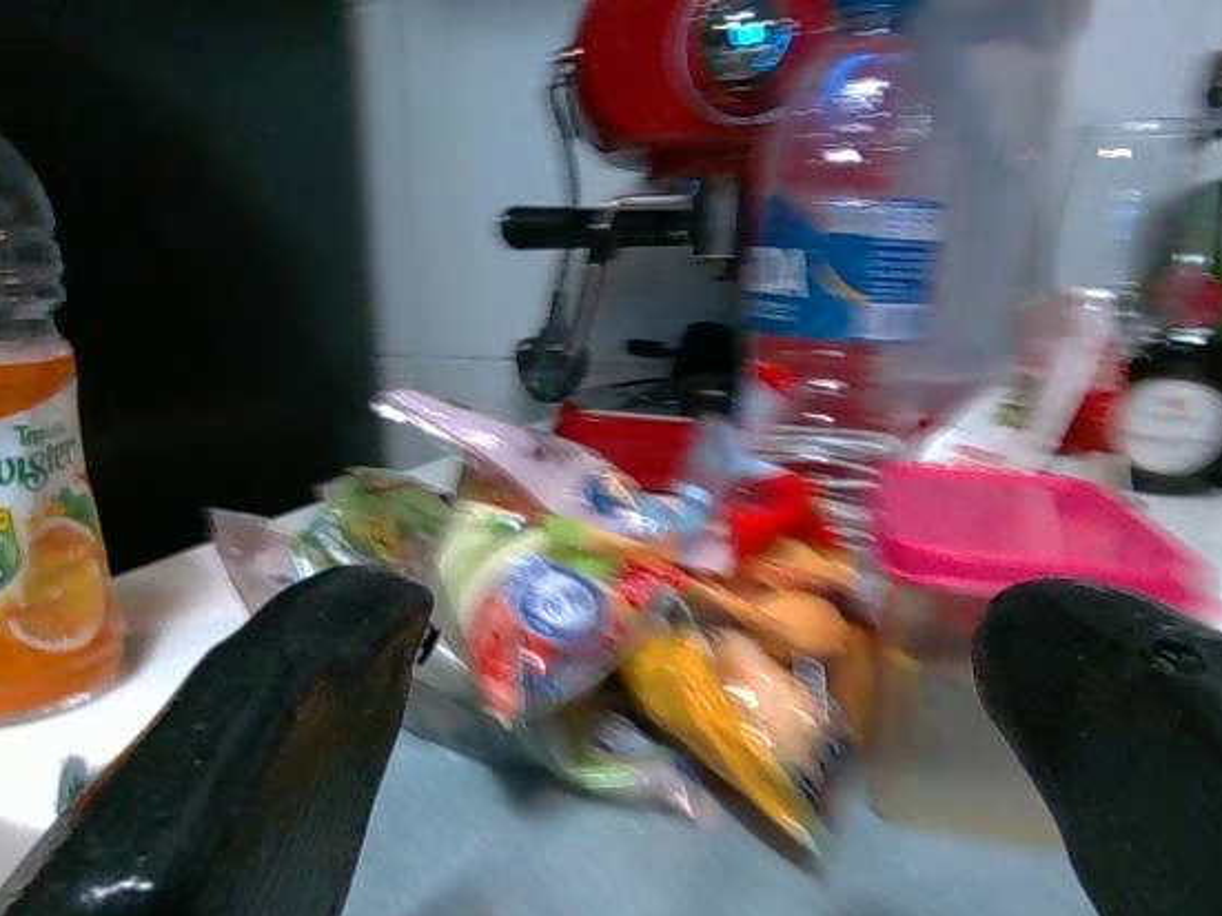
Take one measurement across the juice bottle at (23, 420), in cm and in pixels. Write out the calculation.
Actual span ≈ 15.1 cm
Edges: (23, 160), (23, 719)
Span in the image = 719 - 160 = 559 px
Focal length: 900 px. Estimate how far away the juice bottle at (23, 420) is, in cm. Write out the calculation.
Depth = focal length * actual span / span in the image = 900 * 15.1 / 559 = 24.3 cm
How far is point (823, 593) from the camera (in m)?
0.212
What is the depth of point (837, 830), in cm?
19.7
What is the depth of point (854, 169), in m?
0.284
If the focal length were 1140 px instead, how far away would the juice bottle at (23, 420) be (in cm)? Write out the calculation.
Depth = focal length * actual span / span in the image = 1140 * 15.1 / 559 = 30.8 cm
